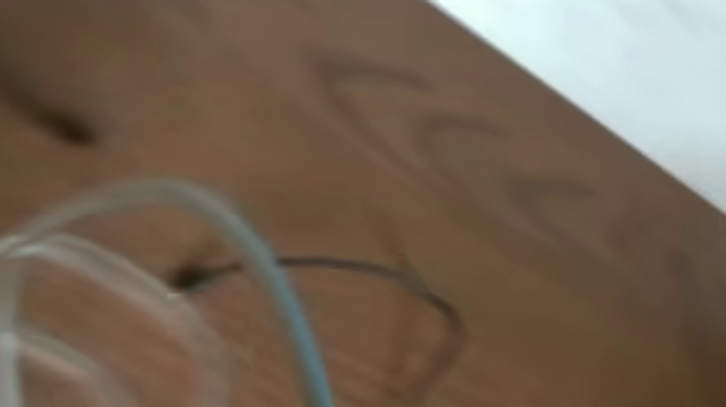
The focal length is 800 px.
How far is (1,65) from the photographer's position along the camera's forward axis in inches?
16.26

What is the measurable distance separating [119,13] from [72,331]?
183 millimetres

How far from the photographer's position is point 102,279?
1.406 ft

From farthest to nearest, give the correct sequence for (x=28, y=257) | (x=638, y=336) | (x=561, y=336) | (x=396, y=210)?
(x=638, y=336) → (x=561, y=336) → (x=396, y=210) → (x=28, y=257)

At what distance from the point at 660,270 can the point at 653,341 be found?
0.228ft

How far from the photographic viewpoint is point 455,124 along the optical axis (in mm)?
618

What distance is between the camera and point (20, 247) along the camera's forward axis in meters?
0.405

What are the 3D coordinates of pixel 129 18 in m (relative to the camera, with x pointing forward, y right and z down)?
(0.463, -0.137, -0.109)

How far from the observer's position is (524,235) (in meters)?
0.647

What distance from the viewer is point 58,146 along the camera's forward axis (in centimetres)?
42.5

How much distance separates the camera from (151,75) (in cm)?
46.6

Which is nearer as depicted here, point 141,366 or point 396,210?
point 141,366

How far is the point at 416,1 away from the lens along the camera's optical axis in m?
0.612

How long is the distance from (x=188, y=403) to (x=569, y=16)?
15.26 inches

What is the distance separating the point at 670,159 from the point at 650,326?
159mm

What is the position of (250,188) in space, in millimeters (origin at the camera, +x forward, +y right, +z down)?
(495, -70, -9)

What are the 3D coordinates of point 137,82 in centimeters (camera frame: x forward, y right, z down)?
(46.0, -13.2, -7.0)

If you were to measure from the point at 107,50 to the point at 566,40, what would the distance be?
35.6 cm

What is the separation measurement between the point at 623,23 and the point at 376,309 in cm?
28.0

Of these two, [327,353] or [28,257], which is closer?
[28,257]

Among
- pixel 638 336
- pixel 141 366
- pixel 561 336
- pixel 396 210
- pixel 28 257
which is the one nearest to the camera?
pixel 28 257

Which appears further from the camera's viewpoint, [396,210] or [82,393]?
[396,210]

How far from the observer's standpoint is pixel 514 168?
25.62 inches
